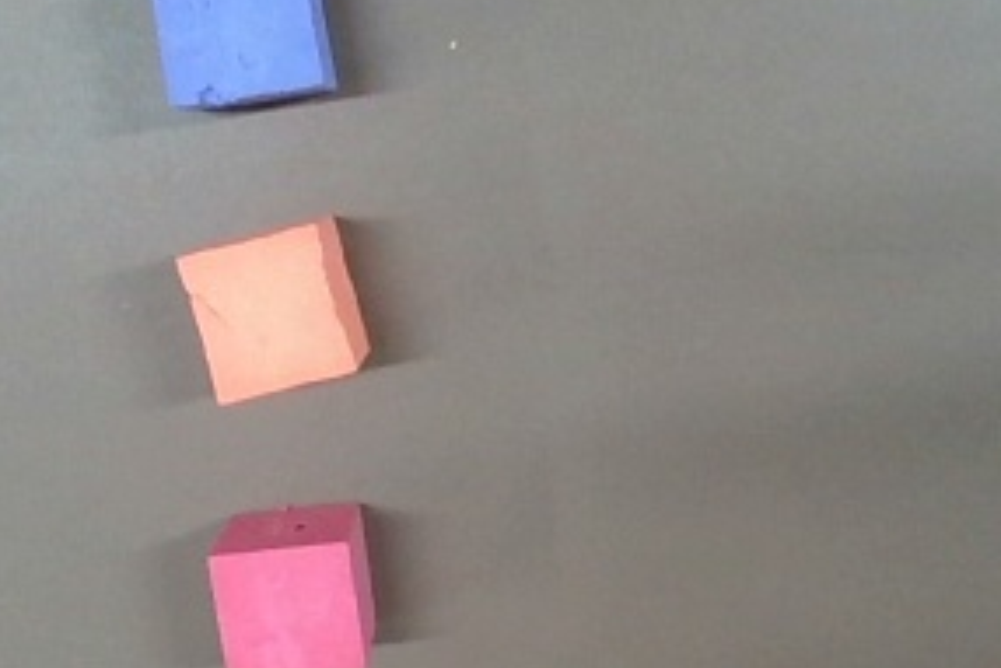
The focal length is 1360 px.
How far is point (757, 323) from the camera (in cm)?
60.3
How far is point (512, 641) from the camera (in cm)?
63.4
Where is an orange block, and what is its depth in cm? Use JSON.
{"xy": [274, 295], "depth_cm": 54.1}
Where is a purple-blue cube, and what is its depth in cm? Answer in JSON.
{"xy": [236, 5], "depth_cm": 52.3}
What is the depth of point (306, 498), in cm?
62.2
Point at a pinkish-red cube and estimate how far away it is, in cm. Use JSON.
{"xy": [288, 568], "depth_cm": 56.8}
